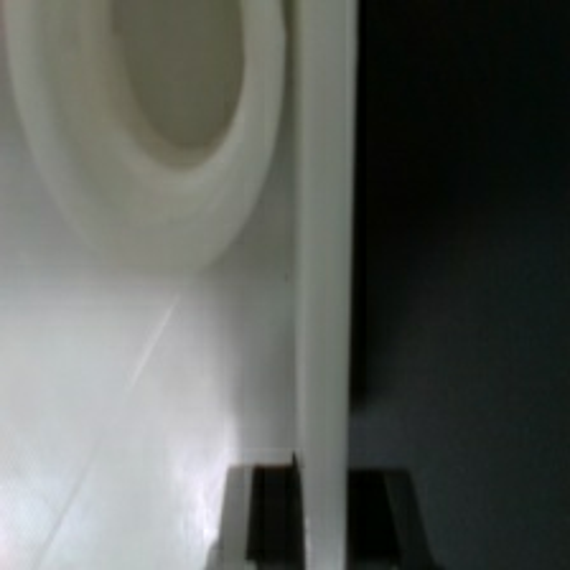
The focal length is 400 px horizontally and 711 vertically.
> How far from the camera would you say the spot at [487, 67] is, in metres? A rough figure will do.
0.10 m
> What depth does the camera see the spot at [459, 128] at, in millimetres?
98 mm
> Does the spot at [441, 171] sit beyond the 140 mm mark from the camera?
no
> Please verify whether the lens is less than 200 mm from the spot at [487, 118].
yes
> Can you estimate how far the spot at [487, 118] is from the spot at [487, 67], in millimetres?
7 mm
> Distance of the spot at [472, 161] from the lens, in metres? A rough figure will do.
0.10 m
